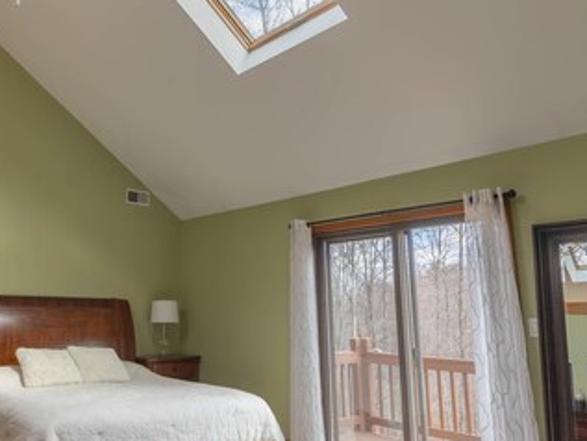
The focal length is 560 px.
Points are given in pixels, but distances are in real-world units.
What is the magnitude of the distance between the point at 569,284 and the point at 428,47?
64.4 inches

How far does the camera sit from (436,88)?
12.3ft

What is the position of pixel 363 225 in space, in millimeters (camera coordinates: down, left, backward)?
(36, -531, -4730)

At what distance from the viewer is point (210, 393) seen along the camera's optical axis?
4.01 meters

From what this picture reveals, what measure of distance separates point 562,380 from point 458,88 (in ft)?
6.01

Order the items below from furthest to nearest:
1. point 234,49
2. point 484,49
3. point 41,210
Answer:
point 41,210 → point 234,49 → point 484,49

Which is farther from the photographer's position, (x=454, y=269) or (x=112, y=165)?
(x=112, y=165)

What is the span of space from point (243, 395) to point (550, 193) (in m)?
2.41

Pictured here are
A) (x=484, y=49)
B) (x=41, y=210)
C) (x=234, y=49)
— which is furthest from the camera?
(x=41, y=210)

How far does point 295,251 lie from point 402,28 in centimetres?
211

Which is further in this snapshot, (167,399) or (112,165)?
(112,165)

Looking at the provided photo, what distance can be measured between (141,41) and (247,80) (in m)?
0.91

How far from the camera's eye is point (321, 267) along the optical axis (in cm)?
506

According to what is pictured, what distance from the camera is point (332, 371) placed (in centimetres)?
495

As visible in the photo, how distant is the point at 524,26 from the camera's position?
10.7 feet

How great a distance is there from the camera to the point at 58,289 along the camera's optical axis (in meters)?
5.18

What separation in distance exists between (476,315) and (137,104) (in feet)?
10.5

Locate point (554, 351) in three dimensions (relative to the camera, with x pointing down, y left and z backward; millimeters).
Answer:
(768, -1488, -3686)

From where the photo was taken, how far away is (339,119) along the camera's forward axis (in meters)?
4.24

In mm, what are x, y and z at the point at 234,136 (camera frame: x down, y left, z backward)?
(-723, 526, -4775)

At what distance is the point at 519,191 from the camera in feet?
13.0

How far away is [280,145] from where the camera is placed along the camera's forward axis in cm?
467

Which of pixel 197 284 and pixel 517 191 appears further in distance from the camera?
pixel 197 284
